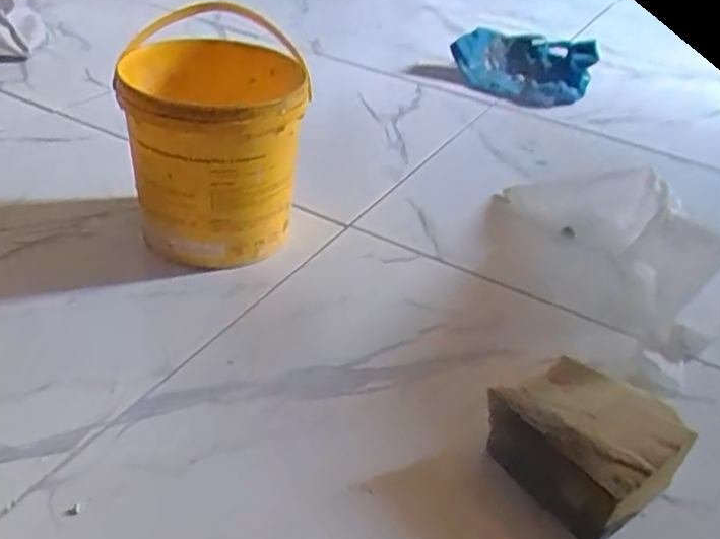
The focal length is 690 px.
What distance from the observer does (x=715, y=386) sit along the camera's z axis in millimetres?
696

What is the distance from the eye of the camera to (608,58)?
140.9 centimetres

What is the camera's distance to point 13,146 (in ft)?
3.213

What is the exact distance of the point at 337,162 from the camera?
980 millimetres

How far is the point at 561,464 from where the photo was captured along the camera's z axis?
512mm

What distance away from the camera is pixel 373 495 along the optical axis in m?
0.528

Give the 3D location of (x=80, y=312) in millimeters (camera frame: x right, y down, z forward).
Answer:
(-266, 41, 657)

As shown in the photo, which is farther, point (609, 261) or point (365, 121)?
point (365, 121)

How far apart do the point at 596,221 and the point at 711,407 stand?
0.753 feet

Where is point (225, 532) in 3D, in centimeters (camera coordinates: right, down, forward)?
(-9.5, 18.6, 48.6)

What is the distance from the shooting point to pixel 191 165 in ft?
2.129

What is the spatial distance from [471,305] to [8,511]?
0.483 m

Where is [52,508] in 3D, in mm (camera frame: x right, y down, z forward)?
(-221, 171, 495)

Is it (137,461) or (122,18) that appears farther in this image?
(122,18)

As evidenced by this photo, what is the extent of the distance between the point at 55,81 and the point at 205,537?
0.880 metres

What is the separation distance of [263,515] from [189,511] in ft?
0.178

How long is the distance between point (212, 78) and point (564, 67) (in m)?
0.614

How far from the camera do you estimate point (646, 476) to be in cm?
48.4

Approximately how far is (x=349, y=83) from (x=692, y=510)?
852mm

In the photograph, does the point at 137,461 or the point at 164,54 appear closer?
the point at 137,461

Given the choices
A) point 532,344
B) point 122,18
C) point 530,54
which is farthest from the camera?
point 122,18

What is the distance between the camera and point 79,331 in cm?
63.9

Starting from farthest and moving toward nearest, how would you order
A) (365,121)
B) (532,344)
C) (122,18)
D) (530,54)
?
(122,18) → (530,54) → (365,121) → (532,344)
